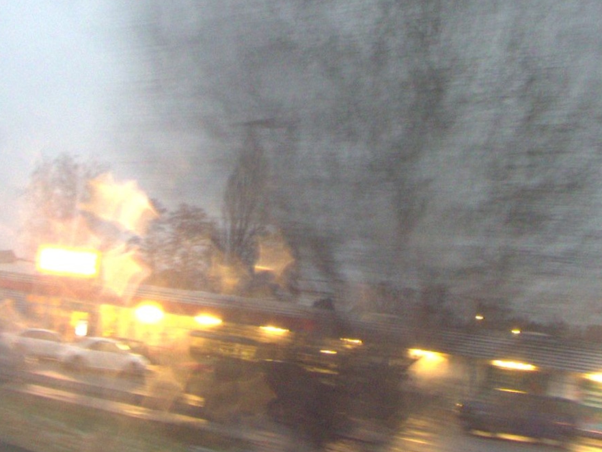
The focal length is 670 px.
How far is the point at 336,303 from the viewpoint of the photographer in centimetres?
527

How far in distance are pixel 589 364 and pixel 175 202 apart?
133 inches

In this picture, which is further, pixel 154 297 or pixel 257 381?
pixel 154 297

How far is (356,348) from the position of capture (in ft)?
17.9

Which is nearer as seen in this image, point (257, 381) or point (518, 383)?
point (518, 383)

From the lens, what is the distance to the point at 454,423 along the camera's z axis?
18.0ft

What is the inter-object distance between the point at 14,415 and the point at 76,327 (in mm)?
28811

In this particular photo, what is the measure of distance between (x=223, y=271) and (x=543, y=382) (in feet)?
8.47

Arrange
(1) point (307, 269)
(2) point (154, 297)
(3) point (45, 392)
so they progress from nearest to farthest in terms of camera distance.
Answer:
(1) point (307, 269)
(3) point (45, 392)
(2) point (154, 297)

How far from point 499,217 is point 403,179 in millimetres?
1077

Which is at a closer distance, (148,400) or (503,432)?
(503,432)

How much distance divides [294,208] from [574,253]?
1.98 m

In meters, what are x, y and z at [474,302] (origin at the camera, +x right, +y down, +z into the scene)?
(1.37, 0.58, 5.33)

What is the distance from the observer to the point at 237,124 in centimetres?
431

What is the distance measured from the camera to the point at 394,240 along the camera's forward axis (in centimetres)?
586

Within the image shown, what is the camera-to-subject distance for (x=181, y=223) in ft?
16.1

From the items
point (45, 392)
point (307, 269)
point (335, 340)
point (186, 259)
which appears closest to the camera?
point (186, 259)

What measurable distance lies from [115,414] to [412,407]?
45.6 ft

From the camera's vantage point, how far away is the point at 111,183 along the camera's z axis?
5.09 metres

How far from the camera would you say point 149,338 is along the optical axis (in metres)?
46.8

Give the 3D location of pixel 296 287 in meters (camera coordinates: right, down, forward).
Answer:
(-0.03, 0.44, 4.97)

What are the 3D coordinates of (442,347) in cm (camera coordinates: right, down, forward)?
(115, 95, 546)

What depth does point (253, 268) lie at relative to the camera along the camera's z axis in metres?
5.01
